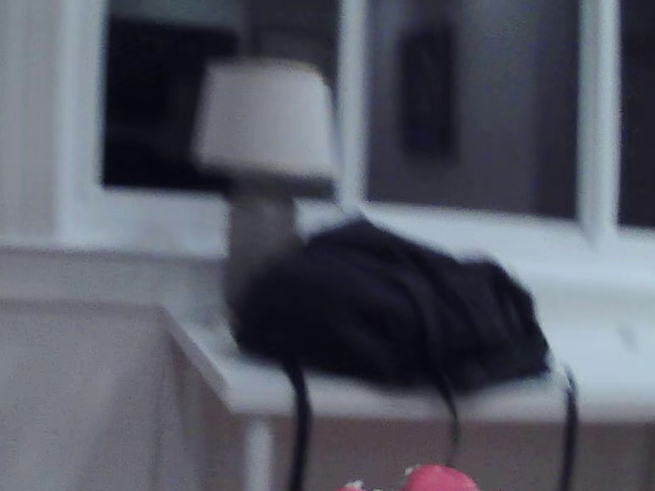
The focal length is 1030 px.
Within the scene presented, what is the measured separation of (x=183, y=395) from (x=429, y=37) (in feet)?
2.40

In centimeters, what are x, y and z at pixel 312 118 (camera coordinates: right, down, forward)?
(-1.9, -15.8, 126.7)

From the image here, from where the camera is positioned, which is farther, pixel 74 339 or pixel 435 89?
pixel 435 89

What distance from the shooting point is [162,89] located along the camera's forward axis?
165.0cm

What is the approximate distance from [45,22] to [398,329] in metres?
0.81

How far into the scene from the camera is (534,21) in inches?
69.49

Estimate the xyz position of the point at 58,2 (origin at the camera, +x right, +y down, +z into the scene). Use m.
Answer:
(-0.419, -0.388, 1.526)

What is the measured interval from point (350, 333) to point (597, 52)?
3.076 feet

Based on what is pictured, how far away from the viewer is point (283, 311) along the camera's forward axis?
1136 millimetres

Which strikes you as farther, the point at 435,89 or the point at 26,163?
the point at 435,89

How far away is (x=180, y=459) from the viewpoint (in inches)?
64.69

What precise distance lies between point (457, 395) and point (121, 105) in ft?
2.70

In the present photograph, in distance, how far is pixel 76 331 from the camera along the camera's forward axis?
1598mm

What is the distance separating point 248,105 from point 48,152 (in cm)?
46.1

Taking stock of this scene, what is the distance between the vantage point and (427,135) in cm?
175.4

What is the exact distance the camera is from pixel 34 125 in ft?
5.08

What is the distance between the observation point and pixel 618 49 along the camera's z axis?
1.79 metres

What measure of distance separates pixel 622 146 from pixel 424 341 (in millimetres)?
900

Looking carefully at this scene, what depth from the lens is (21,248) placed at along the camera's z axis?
5.143ft

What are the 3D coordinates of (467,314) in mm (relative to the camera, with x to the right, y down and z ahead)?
(150, 74, 1097)
